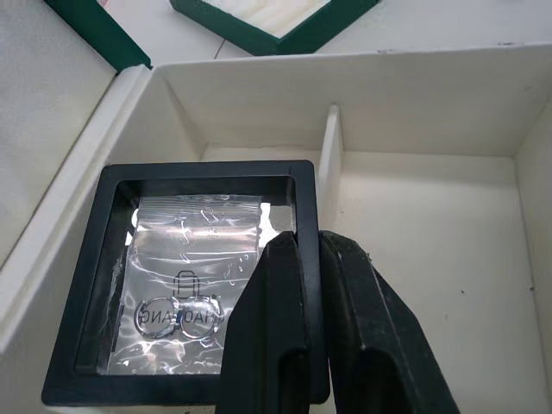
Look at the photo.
Q: What distance separates the black-framed display case @ (191, 250) from the camera? [cm]
A: About 10.1cm
Q: Work out which of the point at (360, 323) and the point at (159, 360) is closer to the camera.
A: The point at (360, 323)
Q: I'd like to know how much farther the point at (498, 344) is than the point at (102, 224) from where the camera is. [cm]
A: About 2.1cm
Q: Is the camera more than 6cm away from the point at (91, 111)? (yes/no)
A: Yes
Q: I need to know if the point at (72, 336) is closer than 5.1cm to the camera. (yes/no)
A: No
